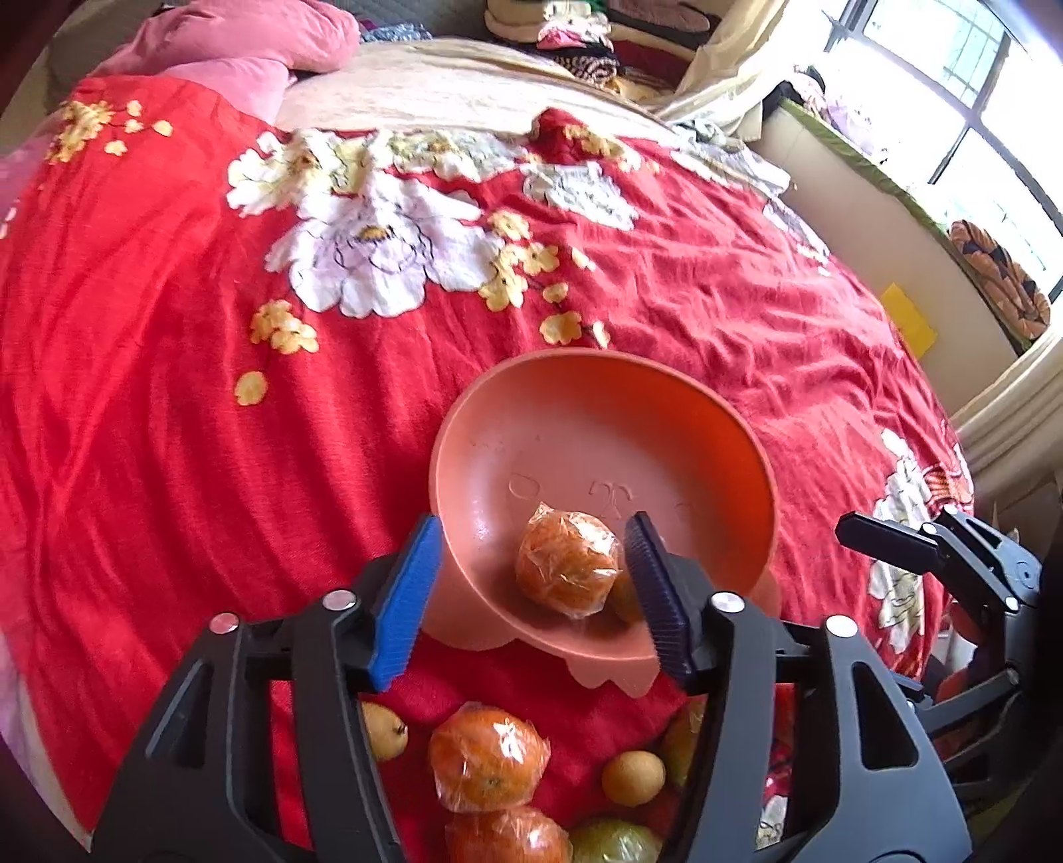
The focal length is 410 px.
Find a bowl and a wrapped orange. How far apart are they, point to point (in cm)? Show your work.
Bowl: pixel (718, 425), depth ≈ 19.1 cm
Wrapped orange: pixel (567, 563), depth ≈ 13.6 cm
Offset across the image ≈ 9.4 cm
Depth offset = 19.1 - 13.6 = 5.5 cm
Straight-line distance = √(offset across the image² + depth offset²) = √(9.4² + 5.5²) = 10.9 cm
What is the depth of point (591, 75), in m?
1.07
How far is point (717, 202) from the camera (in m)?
0.41
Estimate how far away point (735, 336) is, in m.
0.25
